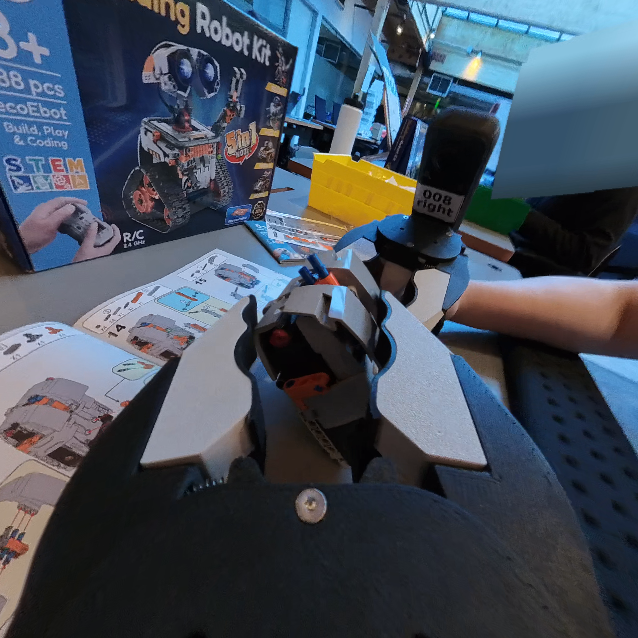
Between pixel (290,469) and pixel (300,322), the one closer to the camera is pixel (300,322).
In the depth comparison of pixel (204,471) and pixel (120,579), the closer one is pixel (120,579).
Measured from the camera, the farther of pixel (219,463) and pixel (34,23) is pixel (34,23).
